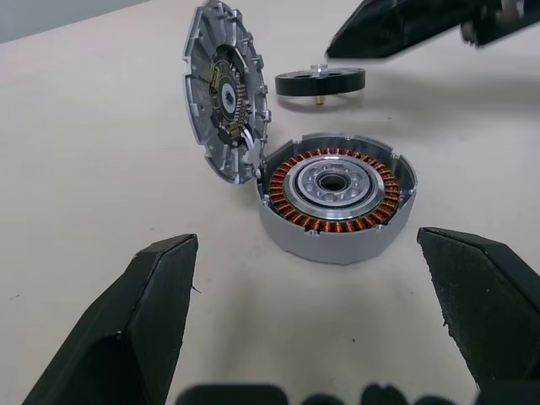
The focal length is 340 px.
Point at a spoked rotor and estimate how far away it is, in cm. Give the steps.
Location: (321, 82)
Opposite edges: (275, 84), (364, 84)
Apparent size = 364 - 275 = 89 px
Real size ≈ 7.2 cm
Distance = focal length * real size / apparent size = 340 * 7.2 / 89 = 27.5 cm
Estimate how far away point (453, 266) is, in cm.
8.7
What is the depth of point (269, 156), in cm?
19.3
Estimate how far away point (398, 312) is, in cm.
14.6
